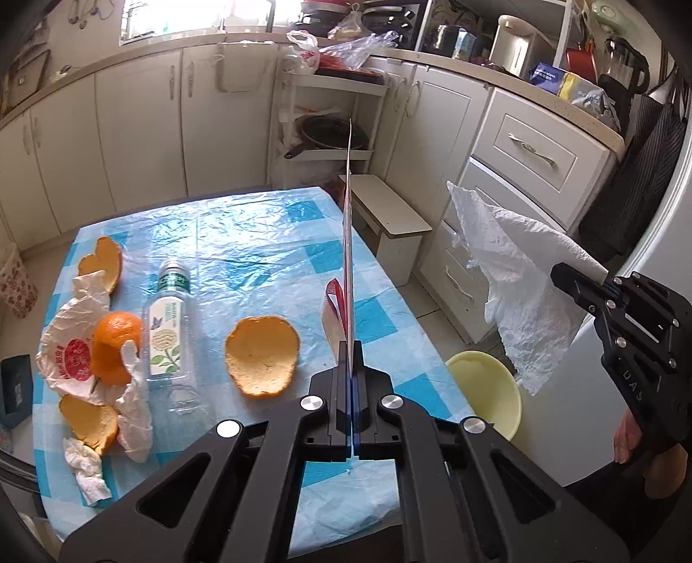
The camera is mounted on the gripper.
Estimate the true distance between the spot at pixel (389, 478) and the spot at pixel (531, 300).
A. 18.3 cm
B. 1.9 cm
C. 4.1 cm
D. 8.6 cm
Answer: A
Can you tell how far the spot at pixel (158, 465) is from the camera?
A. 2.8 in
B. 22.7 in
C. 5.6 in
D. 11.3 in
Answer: C
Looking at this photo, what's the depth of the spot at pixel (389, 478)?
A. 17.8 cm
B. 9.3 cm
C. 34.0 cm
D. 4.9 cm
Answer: A
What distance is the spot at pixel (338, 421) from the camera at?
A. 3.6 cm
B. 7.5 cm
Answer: B
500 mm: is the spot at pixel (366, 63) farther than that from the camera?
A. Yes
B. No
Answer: A
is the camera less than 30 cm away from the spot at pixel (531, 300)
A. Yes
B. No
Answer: A
